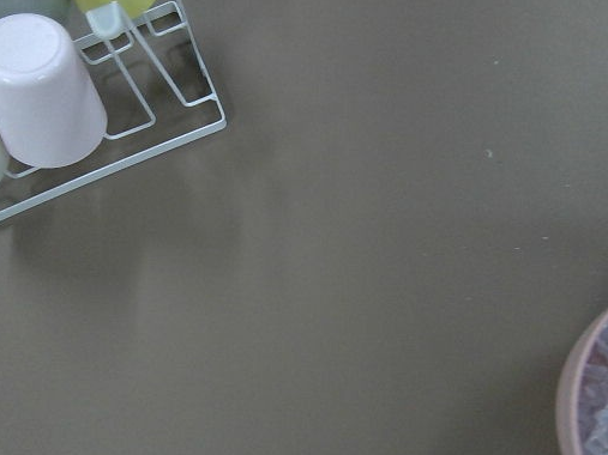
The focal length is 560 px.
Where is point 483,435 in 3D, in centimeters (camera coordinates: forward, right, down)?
(42.4, 13.6, 15.8)

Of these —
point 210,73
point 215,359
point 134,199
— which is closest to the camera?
point 215,359

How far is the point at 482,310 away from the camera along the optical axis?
449mm

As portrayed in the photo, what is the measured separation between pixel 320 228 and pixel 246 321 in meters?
0.098

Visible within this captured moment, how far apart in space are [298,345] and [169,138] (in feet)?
0.687

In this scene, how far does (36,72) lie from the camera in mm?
328

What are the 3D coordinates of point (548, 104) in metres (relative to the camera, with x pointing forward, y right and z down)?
(0.495, 0.212, -0.107)

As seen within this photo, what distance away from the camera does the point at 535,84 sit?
1.639 feet

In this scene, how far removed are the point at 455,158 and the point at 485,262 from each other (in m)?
0.092

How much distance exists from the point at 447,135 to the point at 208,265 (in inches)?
9.16

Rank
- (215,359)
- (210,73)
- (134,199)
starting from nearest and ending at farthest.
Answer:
(215,359)
(134,199)
(210,73)

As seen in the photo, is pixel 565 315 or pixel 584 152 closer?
pixel 565 315

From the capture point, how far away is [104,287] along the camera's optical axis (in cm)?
45.2

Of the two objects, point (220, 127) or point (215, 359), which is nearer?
point (215, 359)

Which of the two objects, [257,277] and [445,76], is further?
[445,76]

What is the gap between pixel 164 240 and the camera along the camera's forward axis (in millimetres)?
463

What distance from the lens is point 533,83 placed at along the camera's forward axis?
500mm

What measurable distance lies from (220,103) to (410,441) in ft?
1.038

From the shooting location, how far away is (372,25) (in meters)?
0.515

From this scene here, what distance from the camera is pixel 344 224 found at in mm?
467

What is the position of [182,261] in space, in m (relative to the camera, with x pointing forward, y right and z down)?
(0.458, -0.100, 0.028)

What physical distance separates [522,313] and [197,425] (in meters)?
0.270

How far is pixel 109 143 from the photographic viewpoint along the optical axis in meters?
0.482
